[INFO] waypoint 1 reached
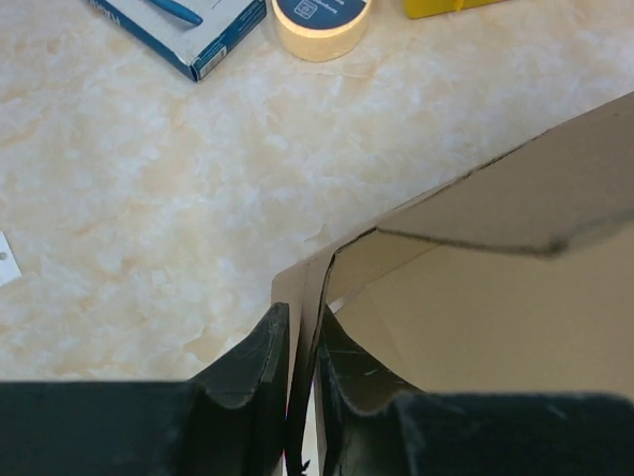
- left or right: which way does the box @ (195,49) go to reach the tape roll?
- Right
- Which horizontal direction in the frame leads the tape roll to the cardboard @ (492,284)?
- Right
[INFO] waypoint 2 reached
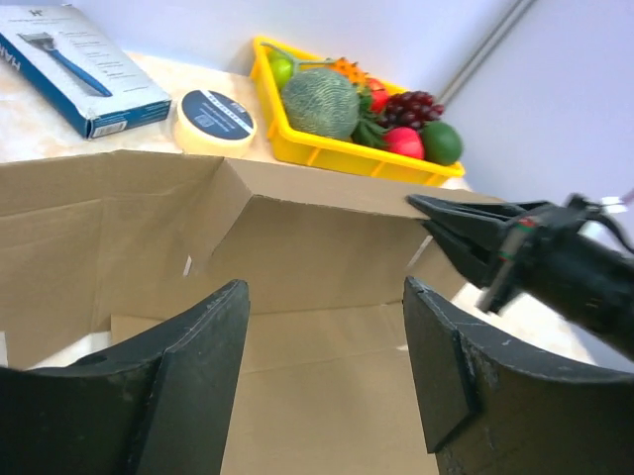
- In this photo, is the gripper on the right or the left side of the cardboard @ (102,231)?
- Right
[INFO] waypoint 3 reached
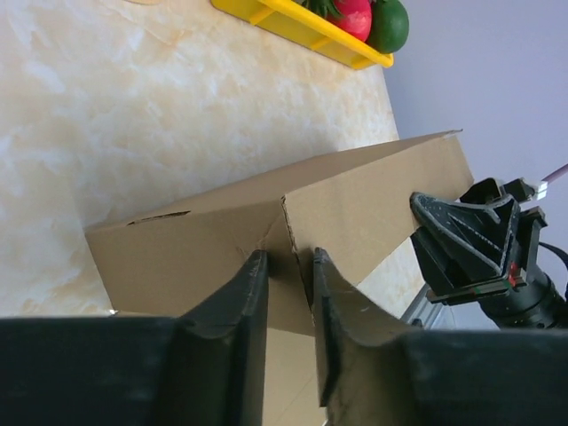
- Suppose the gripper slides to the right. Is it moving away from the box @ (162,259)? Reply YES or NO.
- YES
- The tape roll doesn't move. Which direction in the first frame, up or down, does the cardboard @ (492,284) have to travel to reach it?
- Up
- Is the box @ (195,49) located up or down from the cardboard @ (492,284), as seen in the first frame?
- Up
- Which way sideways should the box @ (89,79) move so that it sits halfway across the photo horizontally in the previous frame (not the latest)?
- Right
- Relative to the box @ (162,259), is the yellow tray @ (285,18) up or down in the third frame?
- Up
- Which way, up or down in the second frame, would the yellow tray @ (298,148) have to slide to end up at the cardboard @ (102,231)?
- Down
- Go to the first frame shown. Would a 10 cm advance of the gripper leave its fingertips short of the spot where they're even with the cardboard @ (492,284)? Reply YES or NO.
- YES
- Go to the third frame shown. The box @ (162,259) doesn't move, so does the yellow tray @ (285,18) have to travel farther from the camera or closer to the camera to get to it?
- Closer
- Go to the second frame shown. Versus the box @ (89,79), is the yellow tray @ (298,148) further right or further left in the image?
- Right
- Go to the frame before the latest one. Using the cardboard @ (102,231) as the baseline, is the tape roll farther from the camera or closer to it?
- Farther
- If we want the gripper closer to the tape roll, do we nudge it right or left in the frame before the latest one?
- Left
